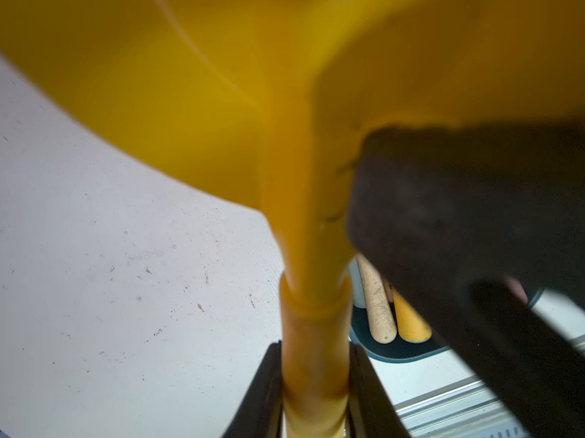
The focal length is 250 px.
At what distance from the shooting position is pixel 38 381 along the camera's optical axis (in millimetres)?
327

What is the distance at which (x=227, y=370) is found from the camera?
12.24 inches

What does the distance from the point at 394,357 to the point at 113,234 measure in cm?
28.0

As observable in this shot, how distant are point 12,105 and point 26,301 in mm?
186

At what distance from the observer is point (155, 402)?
0.333 meters

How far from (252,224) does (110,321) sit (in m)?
0.193

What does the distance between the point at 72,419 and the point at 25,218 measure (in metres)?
0.260

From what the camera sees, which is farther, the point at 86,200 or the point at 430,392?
the point at 430,392

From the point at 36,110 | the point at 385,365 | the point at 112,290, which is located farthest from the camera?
the point at 385,365

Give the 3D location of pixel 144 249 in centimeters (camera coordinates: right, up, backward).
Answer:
(-14.4, -2.8, -26.1)

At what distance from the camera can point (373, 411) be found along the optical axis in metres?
0.062

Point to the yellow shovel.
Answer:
[309, 229]

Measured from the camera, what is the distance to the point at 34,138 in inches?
9.05

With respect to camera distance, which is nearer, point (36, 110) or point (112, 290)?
point (36, 110)

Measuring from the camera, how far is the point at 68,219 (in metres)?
0.253

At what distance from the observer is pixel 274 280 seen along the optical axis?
0.875 ft

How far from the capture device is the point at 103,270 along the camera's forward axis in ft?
0.889

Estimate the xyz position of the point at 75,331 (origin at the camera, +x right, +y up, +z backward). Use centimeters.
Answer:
(-23.6, -11.6, -29.9)
